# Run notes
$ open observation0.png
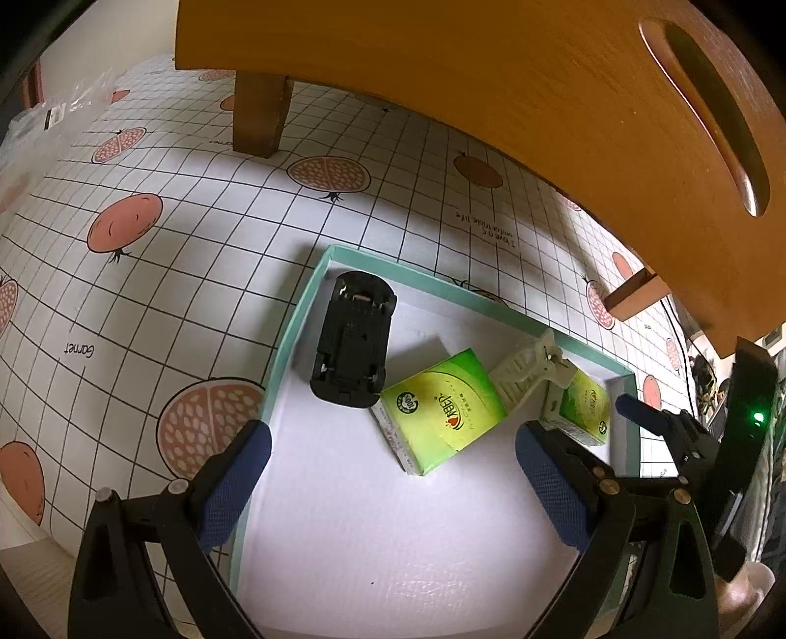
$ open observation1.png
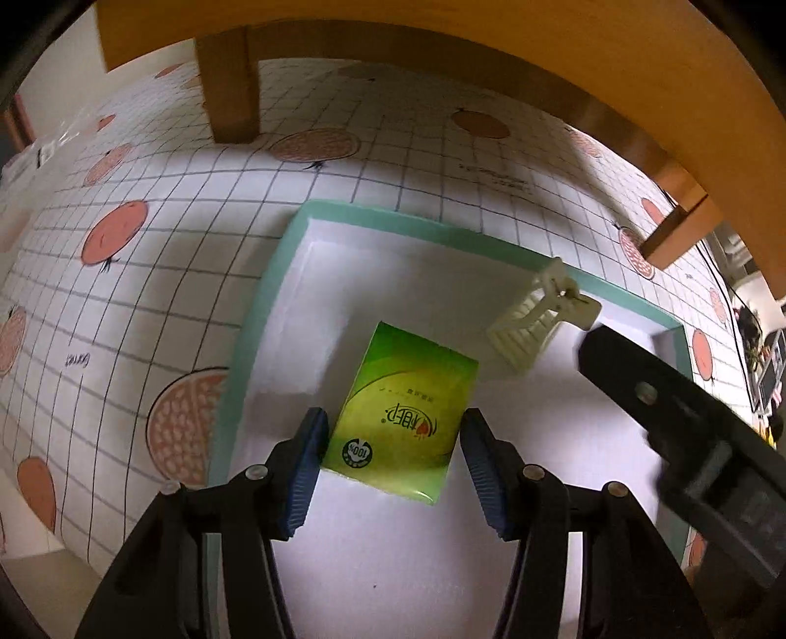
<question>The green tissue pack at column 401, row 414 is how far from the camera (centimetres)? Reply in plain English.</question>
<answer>In this image, the depth of the green tissue pack at column 401, row 414 is roughly 11 cm.</answer>
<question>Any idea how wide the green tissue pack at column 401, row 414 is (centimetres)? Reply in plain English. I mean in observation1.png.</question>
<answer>In reality, the green tissue pack at column 401, row 414 is 4 cm wide.</answer>
